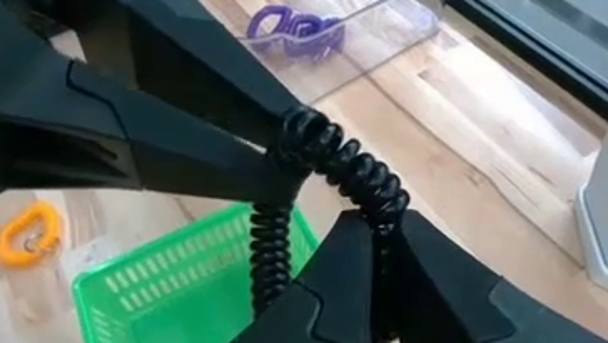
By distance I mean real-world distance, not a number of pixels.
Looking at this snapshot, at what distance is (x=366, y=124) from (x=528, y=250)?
0.175 m

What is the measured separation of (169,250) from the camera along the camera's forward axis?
0.373m

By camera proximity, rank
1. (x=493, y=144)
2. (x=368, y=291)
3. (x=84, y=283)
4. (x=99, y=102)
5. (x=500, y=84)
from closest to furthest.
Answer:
1. (x=368, y=291)
2. (x=99, y=102)
3. (x=84, y=283)
4. (x=493, y=144)
5. (x=500, y=84)

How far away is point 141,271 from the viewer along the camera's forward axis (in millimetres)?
373

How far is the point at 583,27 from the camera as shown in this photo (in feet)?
6.031

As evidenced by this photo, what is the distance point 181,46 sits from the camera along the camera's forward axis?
11.7cm

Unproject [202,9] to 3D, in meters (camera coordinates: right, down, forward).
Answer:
(-0.022, -0.036, 0.121)

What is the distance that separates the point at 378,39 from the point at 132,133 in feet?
1.391

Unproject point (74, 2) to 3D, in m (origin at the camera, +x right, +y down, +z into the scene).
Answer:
(-0.055, -0.040, 0.131)

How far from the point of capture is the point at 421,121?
48.6 cm

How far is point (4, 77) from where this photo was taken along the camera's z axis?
0.334 feet

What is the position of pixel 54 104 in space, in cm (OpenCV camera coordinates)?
(-4.8, -1.3, 10.7)

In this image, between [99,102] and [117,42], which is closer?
[99,102]

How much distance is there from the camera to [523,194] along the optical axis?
42.8cm

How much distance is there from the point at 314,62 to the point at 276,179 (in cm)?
38.9

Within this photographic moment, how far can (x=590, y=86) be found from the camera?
1.541 ft

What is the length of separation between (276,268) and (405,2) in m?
0.419

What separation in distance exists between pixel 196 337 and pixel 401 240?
32.3 centimetres

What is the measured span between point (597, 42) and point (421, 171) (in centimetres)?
167.3

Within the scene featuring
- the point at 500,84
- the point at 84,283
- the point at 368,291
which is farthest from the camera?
the point at 500,84

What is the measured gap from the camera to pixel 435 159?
1.503 feet

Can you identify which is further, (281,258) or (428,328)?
(281,258)

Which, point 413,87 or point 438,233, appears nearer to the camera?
point 438,233
